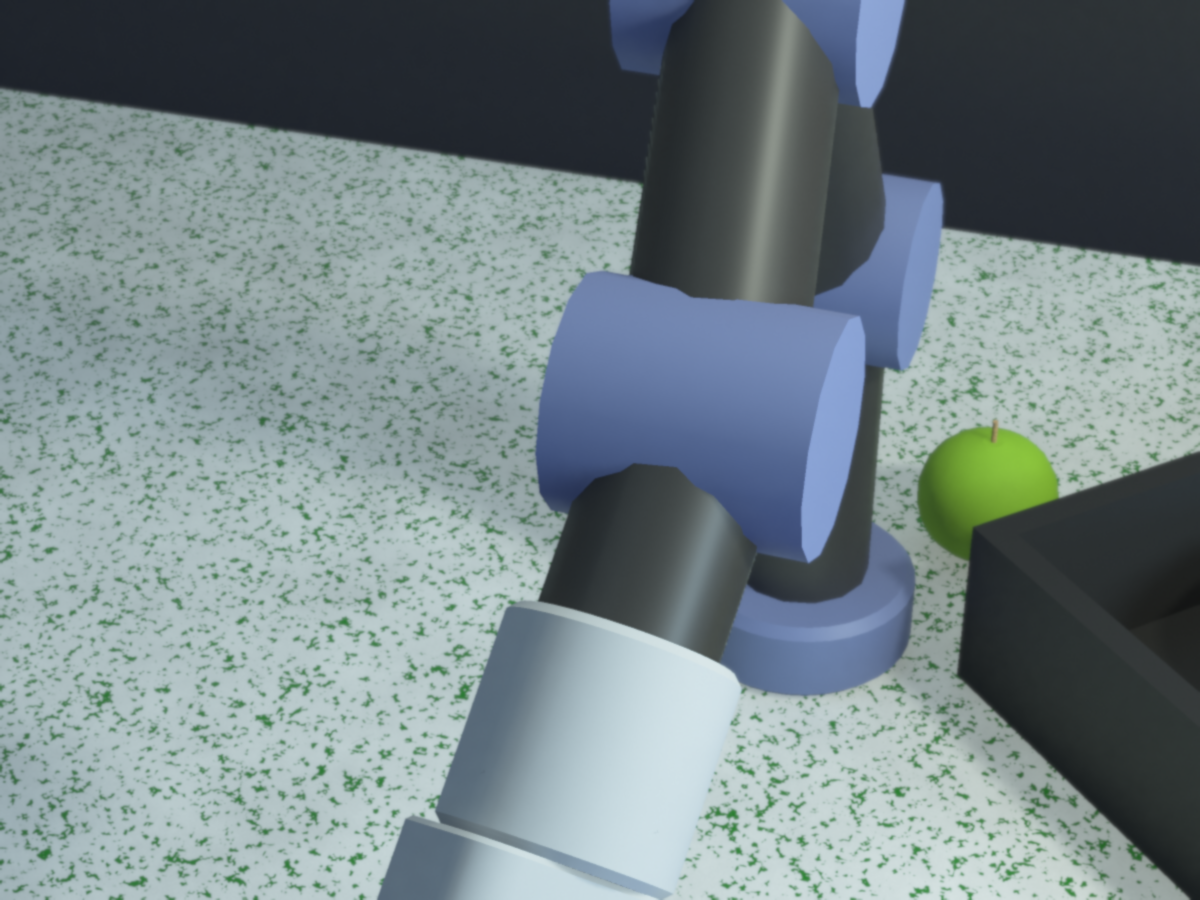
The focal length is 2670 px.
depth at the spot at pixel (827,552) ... 42 inches
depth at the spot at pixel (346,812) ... 40 inches
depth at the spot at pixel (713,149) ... 31 inches
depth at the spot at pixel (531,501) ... 47 inches
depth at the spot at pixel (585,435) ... 30 inches
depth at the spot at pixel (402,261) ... 54 inches
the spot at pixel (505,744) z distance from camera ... 29 inches
